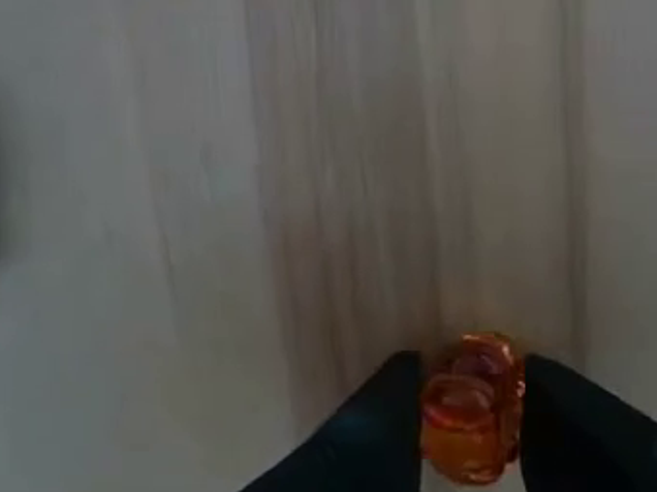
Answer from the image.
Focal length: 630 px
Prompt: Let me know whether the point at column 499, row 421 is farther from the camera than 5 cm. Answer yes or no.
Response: Yes

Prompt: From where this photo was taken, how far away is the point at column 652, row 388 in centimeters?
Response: 9.9 cm

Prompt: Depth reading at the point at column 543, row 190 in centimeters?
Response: 9.7 cm

